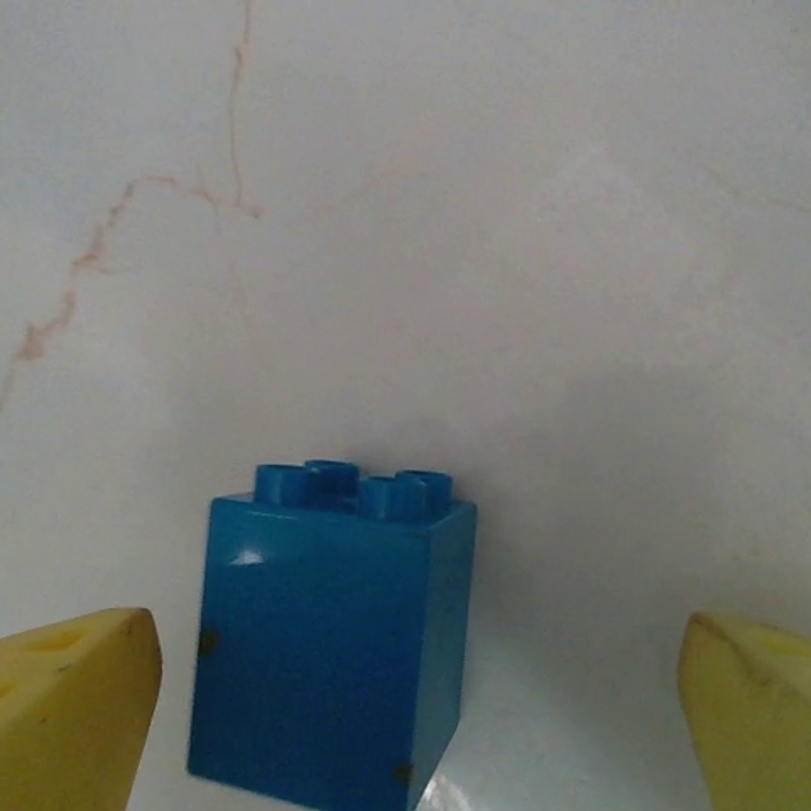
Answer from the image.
the blue brick near [330, 634] horizontal side vs hand - Left.
up/down move to align with the blue brick near [330, 634] (tool frame) - Up 9 millimeters.
